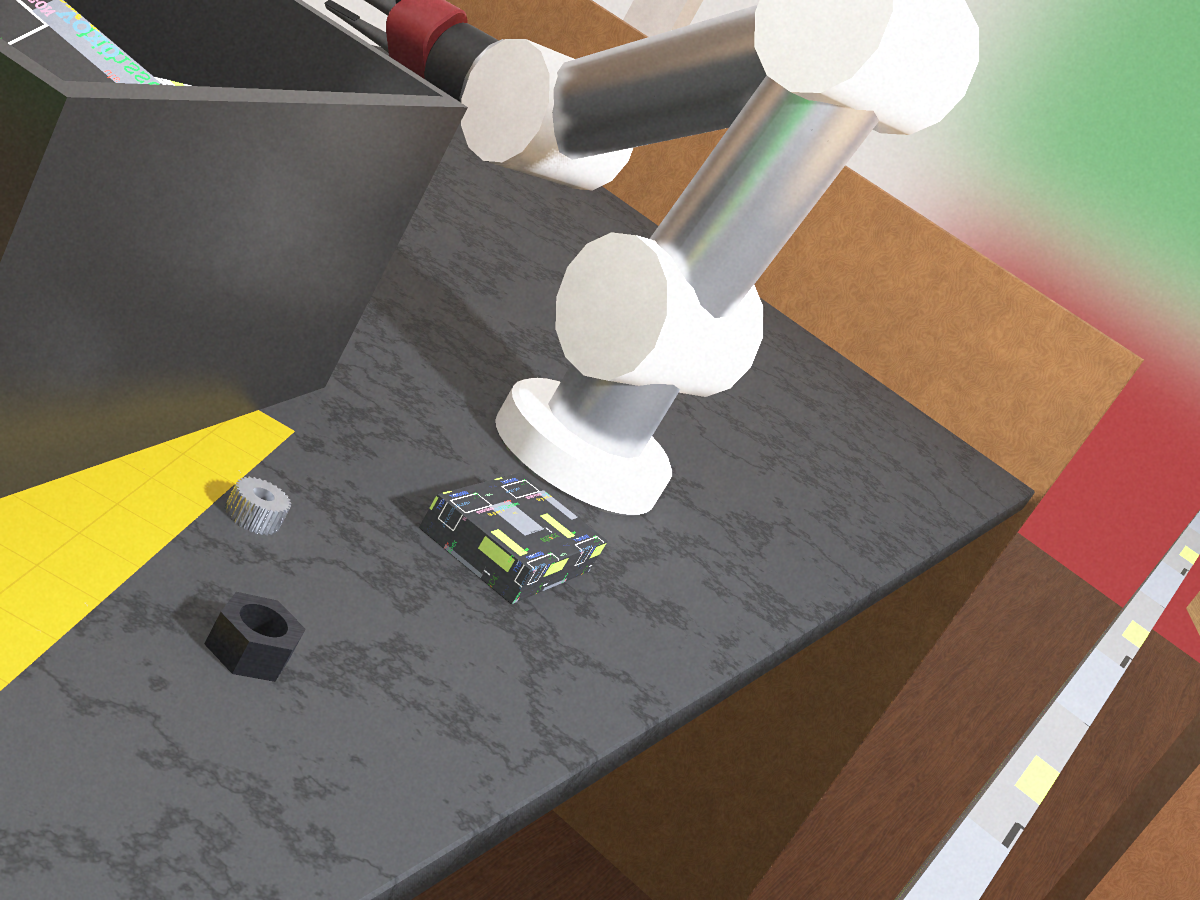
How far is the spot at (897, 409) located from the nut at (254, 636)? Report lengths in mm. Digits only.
1272

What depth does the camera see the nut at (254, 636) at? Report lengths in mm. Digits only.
698

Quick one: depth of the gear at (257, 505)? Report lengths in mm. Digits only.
811

